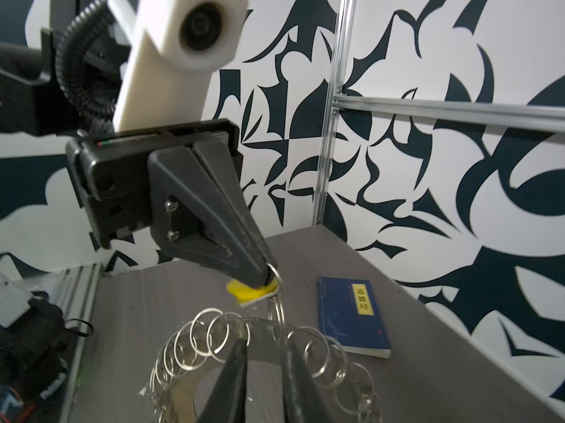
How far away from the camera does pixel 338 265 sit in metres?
0.694

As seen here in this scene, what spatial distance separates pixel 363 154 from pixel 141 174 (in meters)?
0.699

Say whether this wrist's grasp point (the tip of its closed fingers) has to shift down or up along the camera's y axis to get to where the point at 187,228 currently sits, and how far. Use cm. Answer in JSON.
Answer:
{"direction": "up", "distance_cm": 4.2}

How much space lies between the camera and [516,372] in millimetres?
479

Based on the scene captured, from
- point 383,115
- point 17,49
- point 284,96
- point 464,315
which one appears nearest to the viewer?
point 17,49

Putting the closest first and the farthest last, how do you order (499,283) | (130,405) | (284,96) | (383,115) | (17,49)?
(17,49)
(130,405)
(499,283)
(383,115)
(284,96)

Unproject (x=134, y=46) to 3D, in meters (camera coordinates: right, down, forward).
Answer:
(-0.062, -0.065, 0.095)

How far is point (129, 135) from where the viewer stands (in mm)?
124

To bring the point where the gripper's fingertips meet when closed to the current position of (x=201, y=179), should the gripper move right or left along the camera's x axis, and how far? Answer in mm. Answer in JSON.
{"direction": "left", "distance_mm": 34}

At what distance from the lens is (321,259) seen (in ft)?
2.341

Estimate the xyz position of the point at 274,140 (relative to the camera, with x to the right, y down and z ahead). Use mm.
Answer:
(-29, -209, 747)

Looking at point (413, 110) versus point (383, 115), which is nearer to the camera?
point (413, 110)

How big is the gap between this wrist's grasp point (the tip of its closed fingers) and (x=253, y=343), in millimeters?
60

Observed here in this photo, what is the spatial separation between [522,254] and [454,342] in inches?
7.99

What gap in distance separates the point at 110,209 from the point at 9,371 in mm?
370

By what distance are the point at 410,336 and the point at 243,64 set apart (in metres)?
0.718

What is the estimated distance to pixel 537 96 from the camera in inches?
16.08

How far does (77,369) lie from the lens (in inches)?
15.25

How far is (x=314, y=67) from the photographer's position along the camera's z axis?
2.356 ft

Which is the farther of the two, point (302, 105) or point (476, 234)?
point (302, 105)

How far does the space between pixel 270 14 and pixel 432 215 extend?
0.610m

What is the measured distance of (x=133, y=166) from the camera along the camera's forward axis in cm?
11.3

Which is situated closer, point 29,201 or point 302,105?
point 29,201

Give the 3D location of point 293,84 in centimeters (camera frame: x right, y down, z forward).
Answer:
(2.8, -35.2, 70.6)

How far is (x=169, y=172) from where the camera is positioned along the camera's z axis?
0.373ft

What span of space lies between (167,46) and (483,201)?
1.959 feet

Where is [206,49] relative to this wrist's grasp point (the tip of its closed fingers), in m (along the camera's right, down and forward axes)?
(-0.025, -0.117, 0.008)
